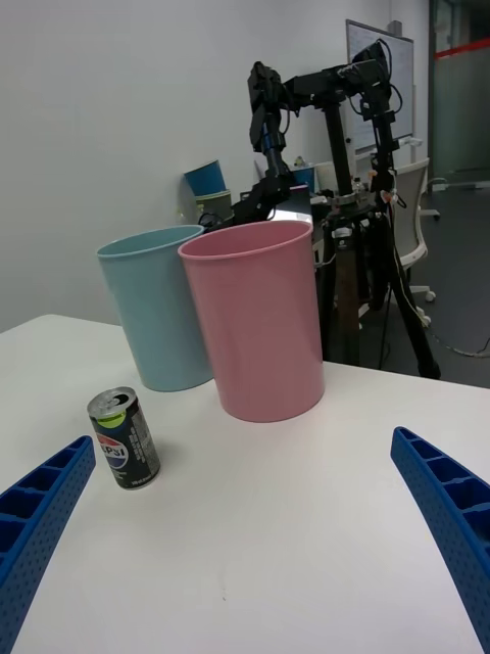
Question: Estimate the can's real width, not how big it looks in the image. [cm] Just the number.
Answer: 5.2

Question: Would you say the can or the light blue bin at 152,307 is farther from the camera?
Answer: light blue bin

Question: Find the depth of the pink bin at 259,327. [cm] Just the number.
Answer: 45.1

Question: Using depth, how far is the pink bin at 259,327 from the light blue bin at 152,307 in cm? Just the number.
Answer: 18.0

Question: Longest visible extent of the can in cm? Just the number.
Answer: 11.3

